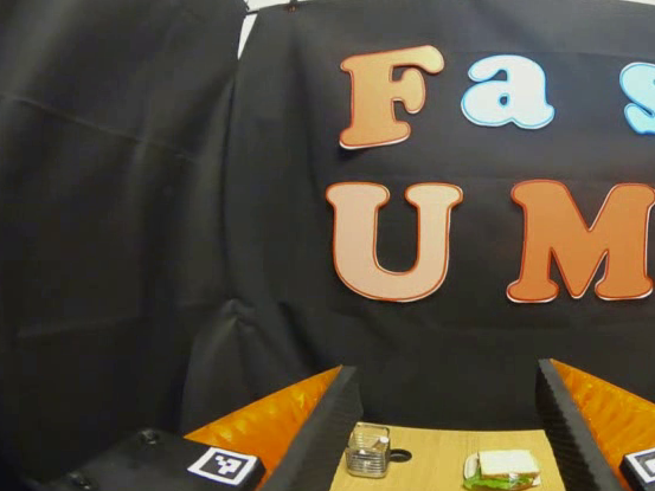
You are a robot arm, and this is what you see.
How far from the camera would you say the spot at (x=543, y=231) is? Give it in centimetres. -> I'd estimate 75.7 centimetres.
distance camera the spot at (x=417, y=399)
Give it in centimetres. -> Around 88.6 centimetres.
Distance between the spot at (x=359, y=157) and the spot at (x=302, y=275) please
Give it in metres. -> My estimate is 0.380 metres.
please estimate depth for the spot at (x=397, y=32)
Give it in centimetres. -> Looks like 96.8 centimetres.
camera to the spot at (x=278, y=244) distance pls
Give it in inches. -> Around 40.5 inches.
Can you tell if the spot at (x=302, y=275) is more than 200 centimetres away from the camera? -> no
